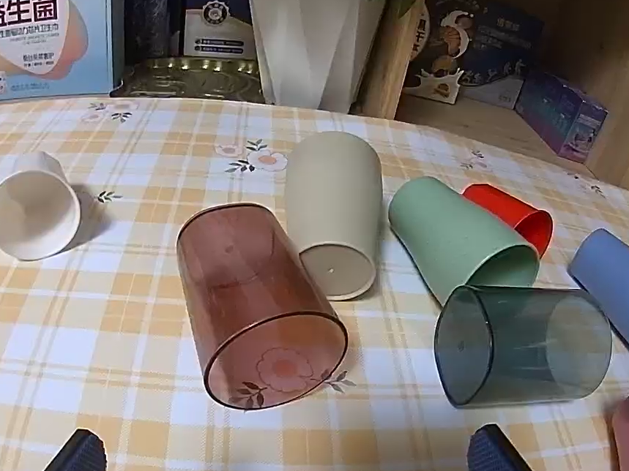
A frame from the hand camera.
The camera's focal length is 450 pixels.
If the green cup at (455, 242) tows the brown cup at (269, 338) behind it, which way is the pair heading in the image, left or right?
Right
Taking the top-left corner as the origin, which would have the minimum y pixel coordinate, the green cup at (455, 242) or the brown cup at (269, 338)?
The green cup
To widen the gap between the green cup at (455, 242) and the brown cup at (269, 338) by moving only the green cup at (455, 242), should it be shoved right or left in the image?
Right
If a waterline drawn on the image rose steadily from its bottom edge, which of the brown cup at (269, 338) or the green cup at (455, 242) would it reach last?
The green cup
